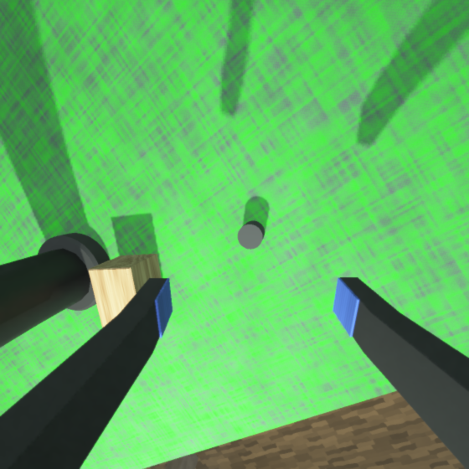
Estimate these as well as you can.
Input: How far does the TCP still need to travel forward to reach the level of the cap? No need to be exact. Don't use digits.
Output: Three inches
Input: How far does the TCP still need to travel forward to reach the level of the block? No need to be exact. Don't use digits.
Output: Three inches
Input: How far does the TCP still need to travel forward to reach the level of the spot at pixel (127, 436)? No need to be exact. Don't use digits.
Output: Four inches
